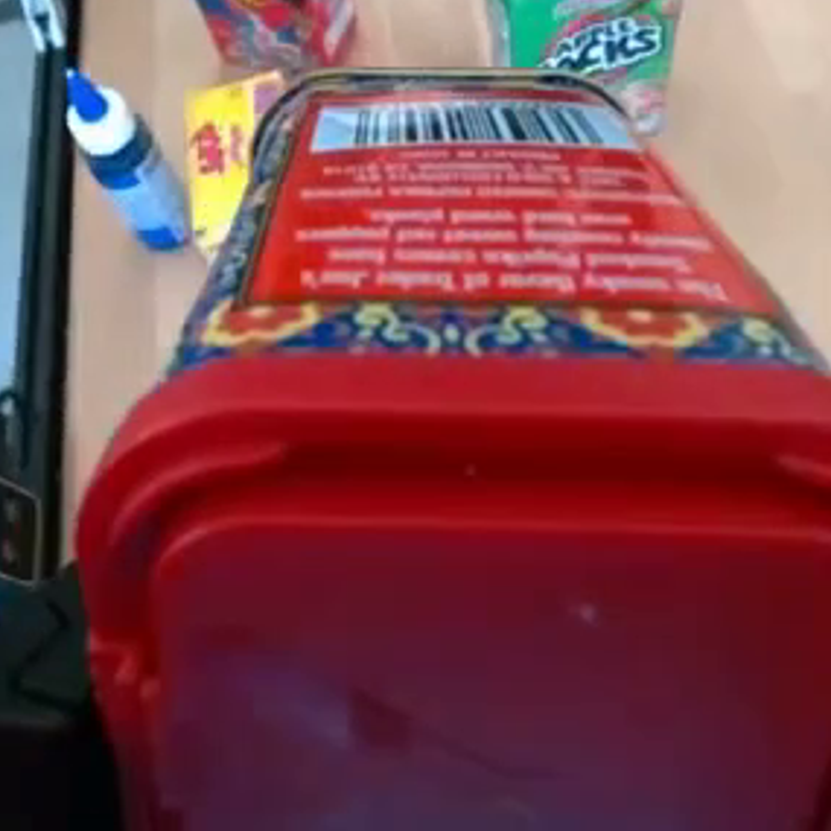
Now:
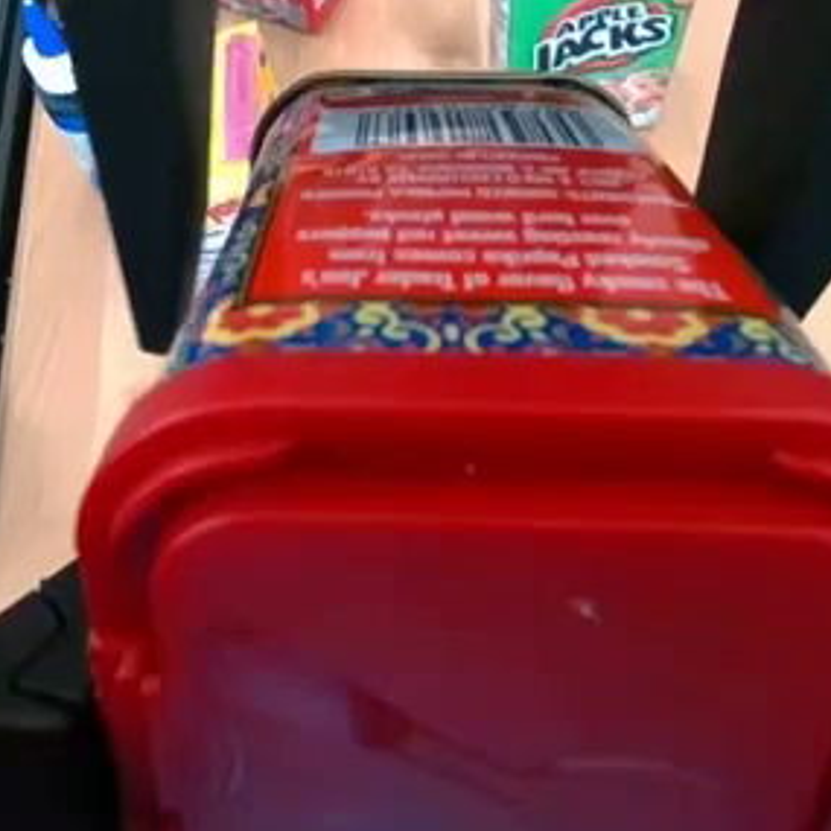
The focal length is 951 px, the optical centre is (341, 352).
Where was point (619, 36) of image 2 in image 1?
[613, 50]
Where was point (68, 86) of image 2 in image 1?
[110, 145]
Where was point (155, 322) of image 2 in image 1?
moved
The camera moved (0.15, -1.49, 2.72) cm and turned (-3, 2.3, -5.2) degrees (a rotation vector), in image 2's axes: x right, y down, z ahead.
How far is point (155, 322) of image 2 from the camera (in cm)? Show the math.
In image 1: it moved, so can't triangulate
Depth ≈ 10.2 cm
